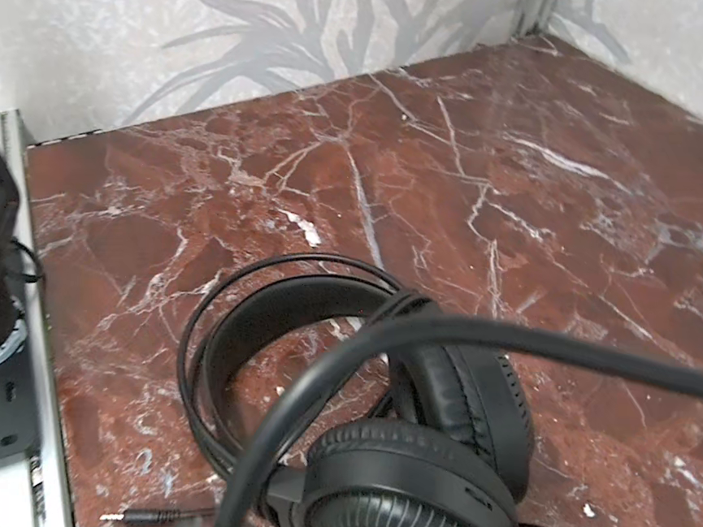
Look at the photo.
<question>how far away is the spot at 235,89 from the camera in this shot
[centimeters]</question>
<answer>About 71.0 centimeters from the camera.</answer>
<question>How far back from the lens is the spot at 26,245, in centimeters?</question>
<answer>Depth: 43.0 centimeters.</answer>
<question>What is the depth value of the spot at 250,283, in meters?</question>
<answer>I'd say 0.450 meters.</answer>
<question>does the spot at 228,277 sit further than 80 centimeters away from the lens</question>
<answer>no</answer>
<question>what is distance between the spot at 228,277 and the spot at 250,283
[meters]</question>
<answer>I'd say 0.020 meters.</answer>
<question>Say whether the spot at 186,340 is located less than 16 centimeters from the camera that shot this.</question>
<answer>no</answer>
